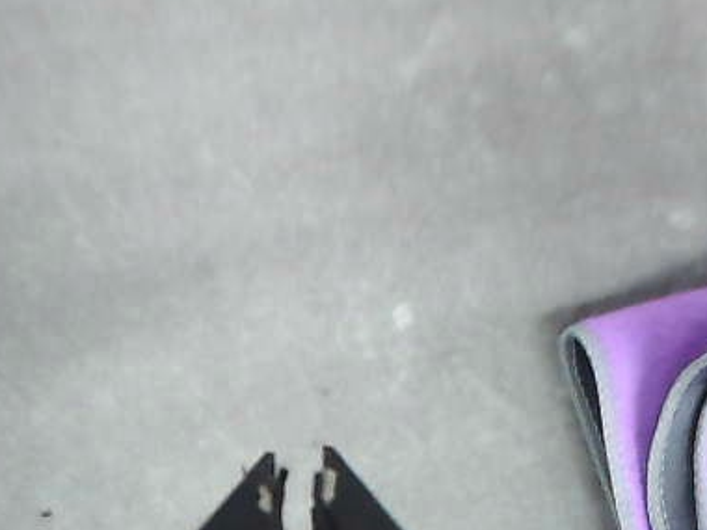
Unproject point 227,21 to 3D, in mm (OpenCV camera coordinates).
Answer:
(-53, -104, 358)

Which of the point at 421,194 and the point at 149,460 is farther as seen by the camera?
the point at 421,194

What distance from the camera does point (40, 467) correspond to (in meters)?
0.306

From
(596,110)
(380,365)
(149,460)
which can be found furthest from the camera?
(596,110)

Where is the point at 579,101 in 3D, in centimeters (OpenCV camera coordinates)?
(9.7, -7.1, 37.5)

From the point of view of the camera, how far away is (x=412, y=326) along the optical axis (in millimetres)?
341

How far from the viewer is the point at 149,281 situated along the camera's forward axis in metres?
0.328

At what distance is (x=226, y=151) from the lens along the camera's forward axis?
0.345 metres

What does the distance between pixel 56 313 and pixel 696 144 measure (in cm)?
27.8

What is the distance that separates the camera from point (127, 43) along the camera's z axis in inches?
13.72

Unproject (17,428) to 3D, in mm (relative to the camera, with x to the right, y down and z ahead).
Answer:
(-125, 61, 308)

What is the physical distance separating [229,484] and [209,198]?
4.47 inches

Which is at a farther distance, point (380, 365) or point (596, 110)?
point (596, 110)

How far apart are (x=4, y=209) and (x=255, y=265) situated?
0.101m

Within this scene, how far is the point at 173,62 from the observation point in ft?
1.148

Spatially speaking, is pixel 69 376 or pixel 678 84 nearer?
pixel 69 376

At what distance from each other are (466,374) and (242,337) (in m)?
0.090

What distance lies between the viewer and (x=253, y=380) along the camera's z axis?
0.327m

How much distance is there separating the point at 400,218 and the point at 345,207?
0.93 inches

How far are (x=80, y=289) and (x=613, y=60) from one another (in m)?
0.248

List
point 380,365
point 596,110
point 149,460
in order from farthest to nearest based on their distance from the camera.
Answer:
1. point 596,110
2. point 380,365
3. point 149,460

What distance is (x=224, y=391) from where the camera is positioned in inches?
12.74

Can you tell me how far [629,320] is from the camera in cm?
33.3
